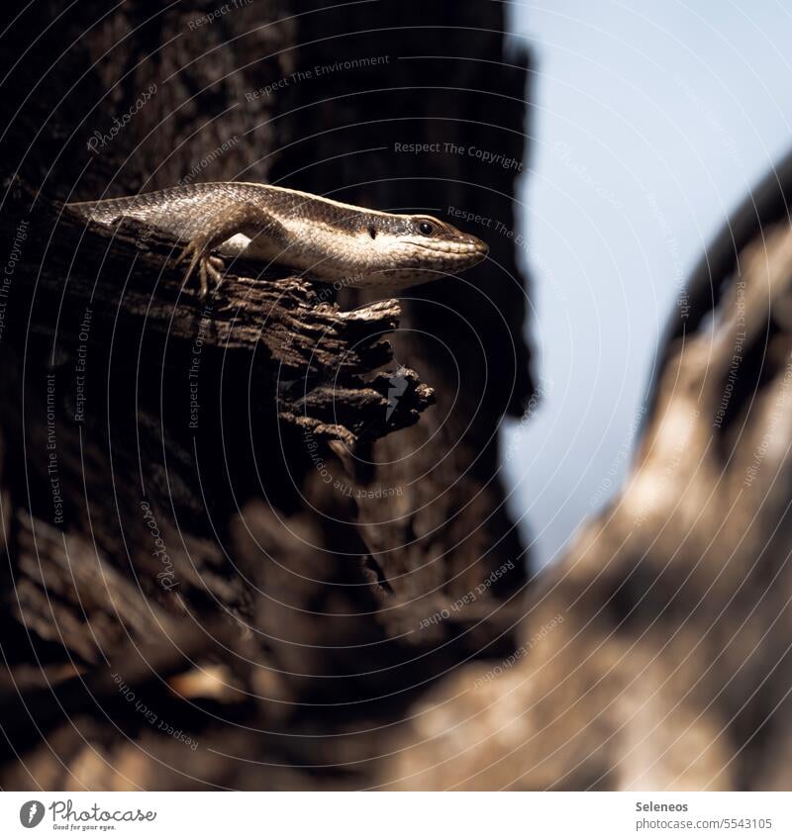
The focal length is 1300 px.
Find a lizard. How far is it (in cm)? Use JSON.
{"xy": [295, 234], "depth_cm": 21.6}
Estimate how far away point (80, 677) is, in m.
0.221
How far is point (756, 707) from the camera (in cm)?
21.5
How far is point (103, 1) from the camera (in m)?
0.229
